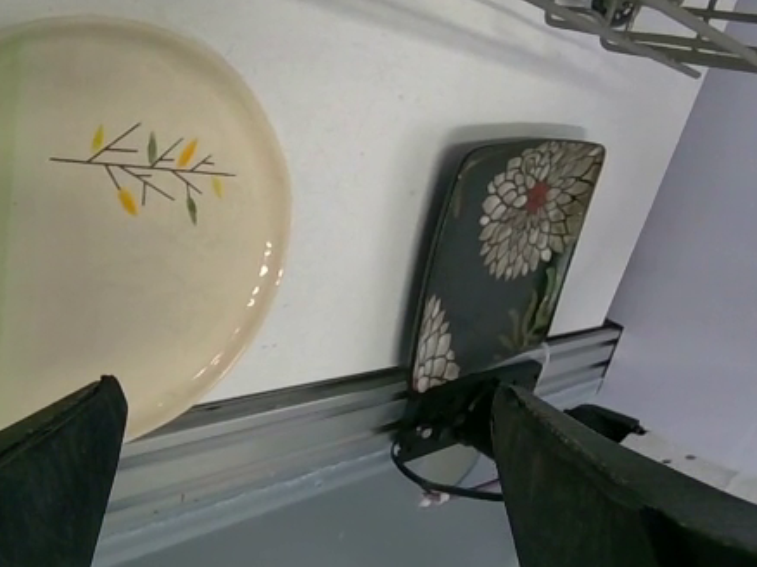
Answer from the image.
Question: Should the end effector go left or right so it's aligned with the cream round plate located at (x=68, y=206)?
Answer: Left

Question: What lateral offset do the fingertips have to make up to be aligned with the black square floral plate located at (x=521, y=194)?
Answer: 14.7 centimetres to the right

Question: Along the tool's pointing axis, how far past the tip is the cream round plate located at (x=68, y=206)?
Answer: Around 13.9 centimetres

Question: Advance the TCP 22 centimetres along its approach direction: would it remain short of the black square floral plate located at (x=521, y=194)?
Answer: Yes

